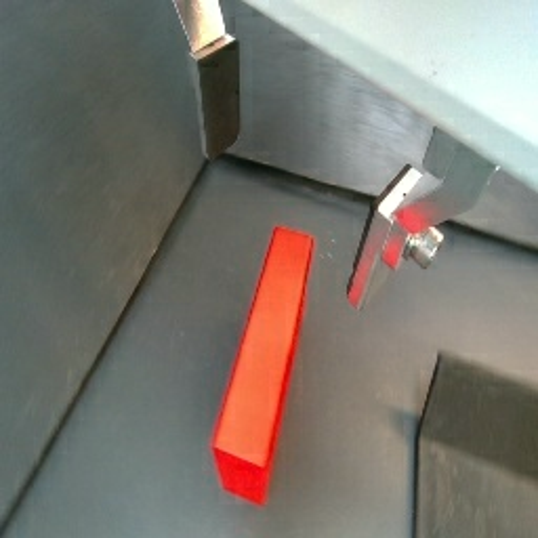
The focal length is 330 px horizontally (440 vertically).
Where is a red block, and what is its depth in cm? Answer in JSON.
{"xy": [251, 412], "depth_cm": 14.4}
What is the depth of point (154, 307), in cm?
24.4
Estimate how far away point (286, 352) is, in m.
0.159
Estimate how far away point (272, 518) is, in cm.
18.1
